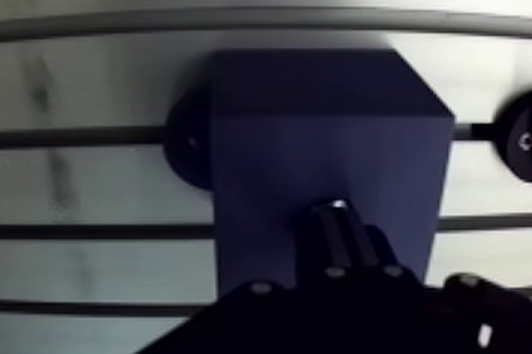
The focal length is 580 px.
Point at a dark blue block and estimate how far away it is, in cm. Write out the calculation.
Location: (332, 121)
Endpoints: (212, 173), (447, 156)
Size in the image = sqrt((447 - 212)^2 + (173 - 156)^2) = 236 px
Physical size: about 7.3 cm
Distance = focal length * physical size / size in the image = 580 * 7.3 / 236 = 17.9 cm
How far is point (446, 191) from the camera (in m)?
0.26
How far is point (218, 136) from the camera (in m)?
0.17
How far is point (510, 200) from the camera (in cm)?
26.2
